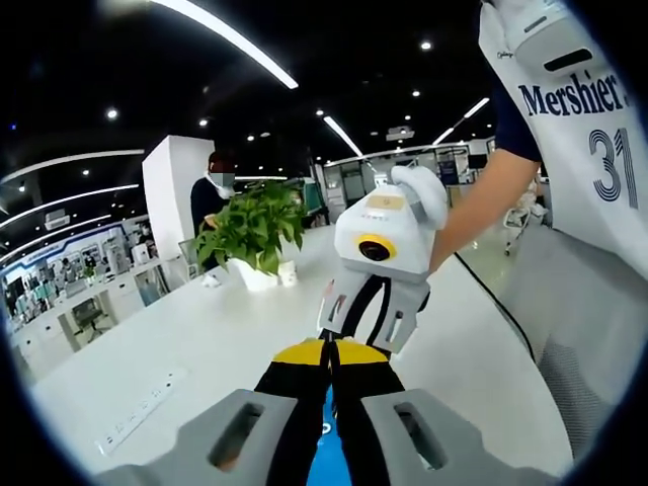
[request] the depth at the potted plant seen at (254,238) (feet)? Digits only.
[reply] 1.9
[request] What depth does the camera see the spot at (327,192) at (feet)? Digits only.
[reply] 17.8
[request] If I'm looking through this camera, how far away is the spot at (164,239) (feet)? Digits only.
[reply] 8.4
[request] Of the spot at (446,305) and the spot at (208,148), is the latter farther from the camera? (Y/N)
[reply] Y.
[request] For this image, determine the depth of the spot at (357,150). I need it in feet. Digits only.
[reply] 16.5
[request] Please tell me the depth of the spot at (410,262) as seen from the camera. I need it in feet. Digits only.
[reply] 0.5
